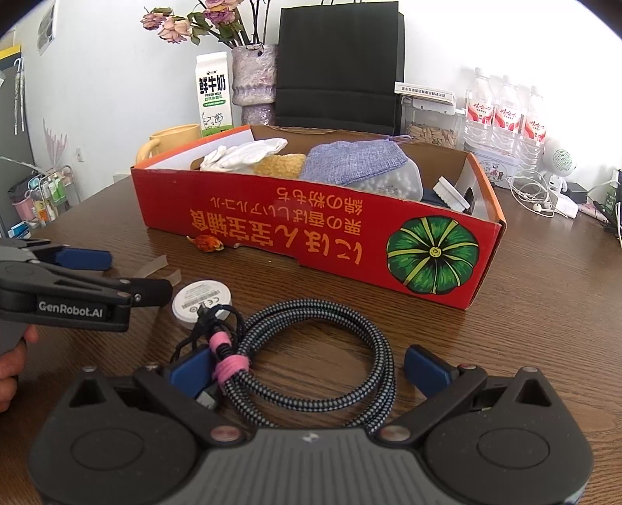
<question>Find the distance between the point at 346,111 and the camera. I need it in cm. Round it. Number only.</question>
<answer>48</answer>
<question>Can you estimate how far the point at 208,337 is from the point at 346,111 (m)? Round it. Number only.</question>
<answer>0.51</answer>
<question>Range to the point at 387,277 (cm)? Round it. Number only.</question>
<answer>19</answer>
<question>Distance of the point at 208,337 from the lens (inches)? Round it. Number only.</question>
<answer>5</answer>
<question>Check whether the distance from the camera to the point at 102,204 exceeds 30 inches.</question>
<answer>no</answer>
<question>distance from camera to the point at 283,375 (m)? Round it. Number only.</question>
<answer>0.15</answer>
